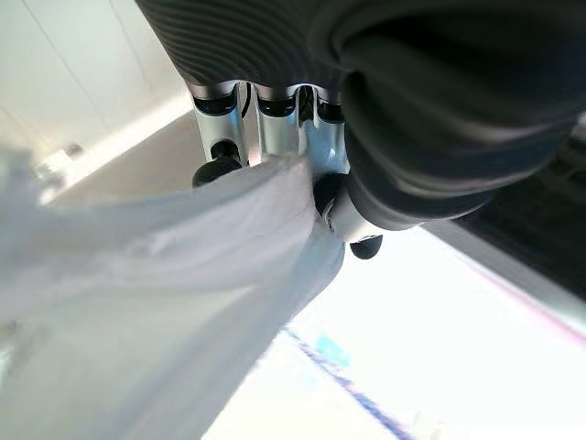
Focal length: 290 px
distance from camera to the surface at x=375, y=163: 6.3 centimetres
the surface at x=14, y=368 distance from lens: 11.2 centimetres
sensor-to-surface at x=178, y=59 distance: 7.1 centimetres
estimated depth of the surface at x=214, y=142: 11.6 centimetres
